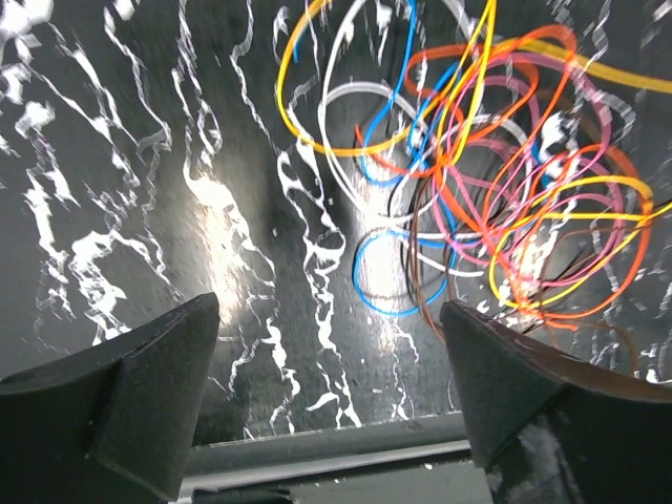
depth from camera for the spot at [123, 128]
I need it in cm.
23.0
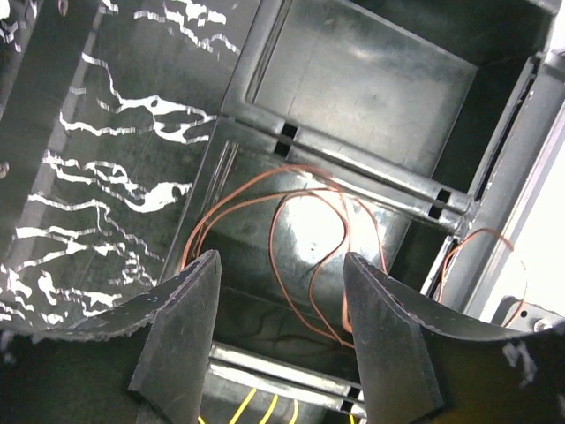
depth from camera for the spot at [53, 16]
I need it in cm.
18.3
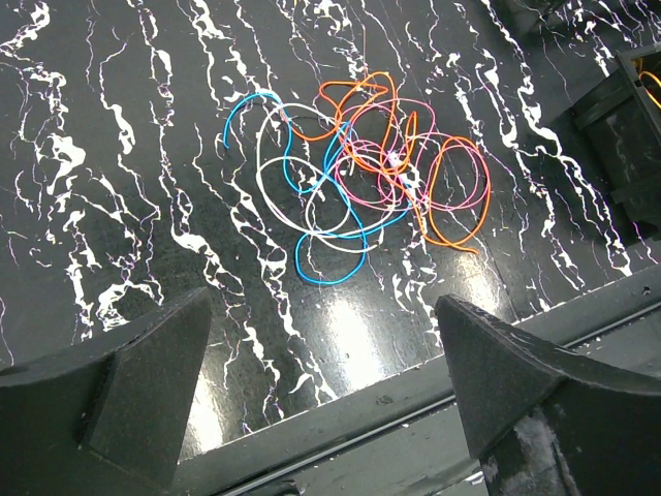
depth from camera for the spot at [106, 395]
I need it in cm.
7.8
